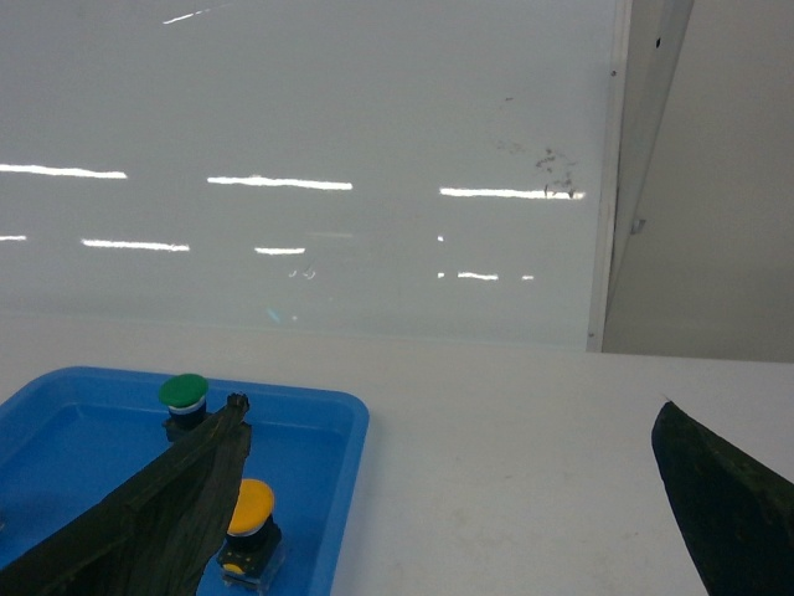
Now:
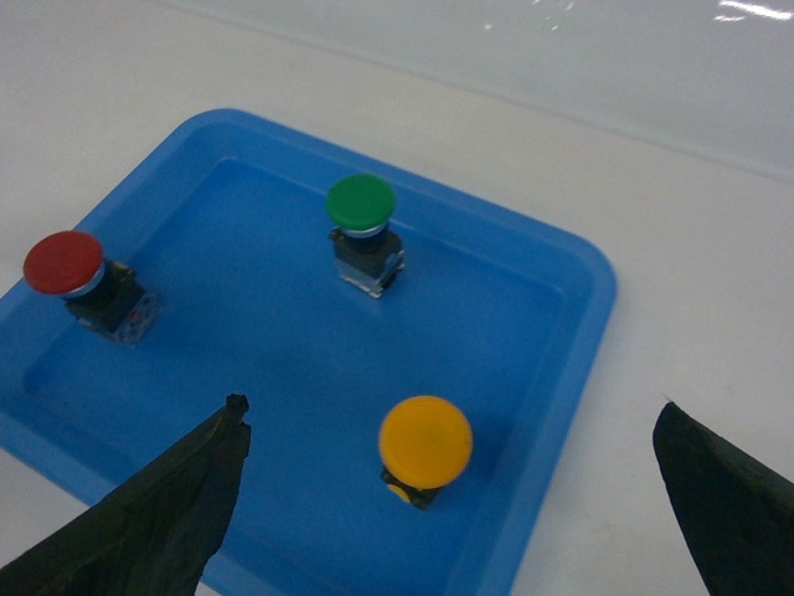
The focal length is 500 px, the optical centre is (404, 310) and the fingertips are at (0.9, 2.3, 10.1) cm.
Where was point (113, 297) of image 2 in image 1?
out of view
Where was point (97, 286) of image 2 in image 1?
out of view
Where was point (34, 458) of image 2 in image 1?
out of view
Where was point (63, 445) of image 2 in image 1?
out of view
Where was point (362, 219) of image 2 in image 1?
[185, 398]
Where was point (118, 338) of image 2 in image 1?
out of view
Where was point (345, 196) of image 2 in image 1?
[171, 387]
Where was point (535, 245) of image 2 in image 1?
[313, 404]
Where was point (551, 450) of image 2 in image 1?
[341, 516]
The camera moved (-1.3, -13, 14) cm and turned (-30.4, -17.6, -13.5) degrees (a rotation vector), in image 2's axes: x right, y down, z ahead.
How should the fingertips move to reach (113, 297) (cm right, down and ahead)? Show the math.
Same point in image 1: out of view, so can't triangulate
Depth ≈ 28.1 cm
Right of the camera ≈ -16.5 cm
Down from the camera ≈ -0.8 cm
Offset = (right, down, depth) − fingertips = (-16.5, -0.8, 28.1) − (0.9, 2.3, 10.1) = (-17.4, -3.1, 18.0) cm
Would closing now pinch that exact spot? no
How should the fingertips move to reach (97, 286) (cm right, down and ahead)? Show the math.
Same point in image 1: out of view, so can't triangulate
Depth ≈ 26.7 cm
Right of the camera ≈ -16.5 cm
Down from the camera ≈ -1.4 cm
Offset = (right, down, depth) − fingertips = (-16.5, -1.4, 26.7) − (0.9, 2.3, 10.1) = (-17.4, -3.7, 16.6) cm
Would closing now pinch that exact spot? no
